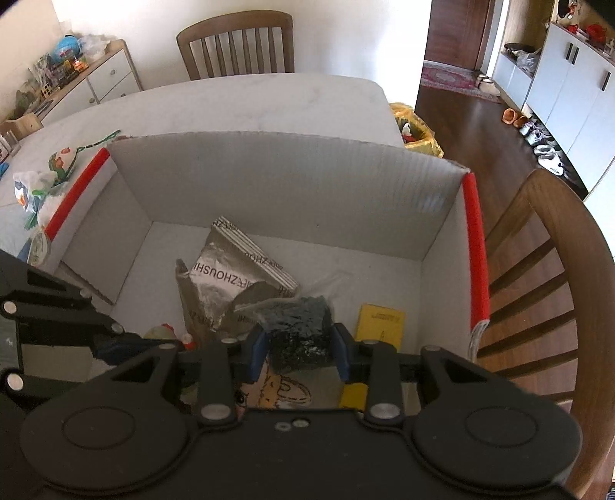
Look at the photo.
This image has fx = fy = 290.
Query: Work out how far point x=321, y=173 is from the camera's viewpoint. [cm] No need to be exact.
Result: Approx. 18 cm
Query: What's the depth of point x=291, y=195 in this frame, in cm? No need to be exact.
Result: Approx. 20 cm
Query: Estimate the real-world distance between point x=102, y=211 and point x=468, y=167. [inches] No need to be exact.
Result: Approx. 66 in
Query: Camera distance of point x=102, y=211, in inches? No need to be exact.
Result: Approx. 8 in
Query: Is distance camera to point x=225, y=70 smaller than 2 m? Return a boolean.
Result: True
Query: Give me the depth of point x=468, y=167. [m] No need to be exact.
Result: Approx. 1.36 m
